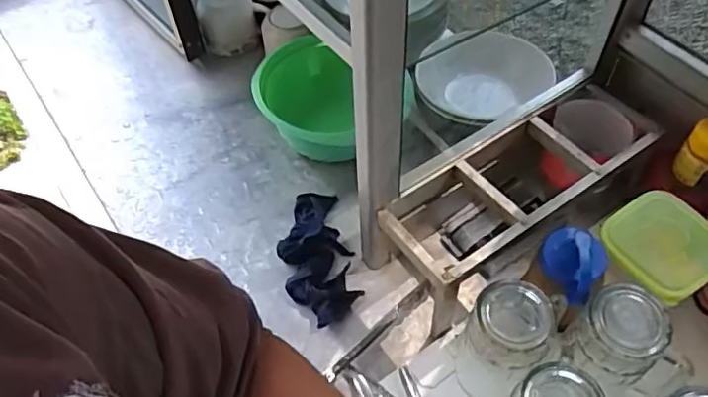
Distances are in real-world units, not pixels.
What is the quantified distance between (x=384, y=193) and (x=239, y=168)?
0.857 feet

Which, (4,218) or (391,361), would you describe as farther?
(391,361)

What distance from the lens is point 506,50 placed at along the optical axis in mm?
772

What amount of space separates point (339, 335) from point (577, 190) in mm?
285

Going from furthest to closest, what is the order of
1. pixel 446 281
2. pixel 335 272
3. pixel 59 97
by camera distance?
1. pixel 59 97
2. pixel 335 272
3. pixel 446 281

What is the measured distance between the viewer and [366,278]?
0.669m

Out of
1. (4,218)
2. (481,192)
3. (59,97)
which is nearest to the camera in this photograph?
(4,218)

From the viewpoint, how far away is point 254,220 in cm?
72.2

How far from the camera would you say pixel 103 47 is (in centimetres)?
91.1

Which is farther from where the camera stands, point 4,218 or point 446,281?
point 446,281

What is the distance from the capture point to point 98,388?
228 millimetres

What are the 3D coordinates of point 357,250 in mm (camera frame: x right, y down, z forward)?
(4, 60, 697)

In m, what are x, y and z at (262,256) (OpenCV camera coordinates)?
(-0.105, 0.067, 0.690)

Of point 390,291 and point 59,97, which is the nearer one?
point 390,291

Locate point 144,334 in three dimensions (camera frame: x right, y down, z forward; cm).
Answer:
(-10.7, 7.0, 30.6)

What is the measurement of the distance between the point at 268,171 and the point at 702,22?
0.535 m

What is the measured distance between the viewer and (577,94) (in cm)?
66.5

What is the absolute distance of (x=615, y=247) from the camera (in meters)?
0.554

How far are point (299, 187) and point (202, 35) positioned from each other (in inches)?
11.65

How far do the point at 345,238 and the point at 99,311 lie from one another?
43.2 centimetres

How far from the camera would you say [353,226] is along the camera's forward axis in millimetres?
715

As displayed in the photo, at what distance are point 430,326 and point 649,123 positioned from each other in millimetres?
317

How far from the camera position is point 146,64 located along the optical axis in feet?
2.917
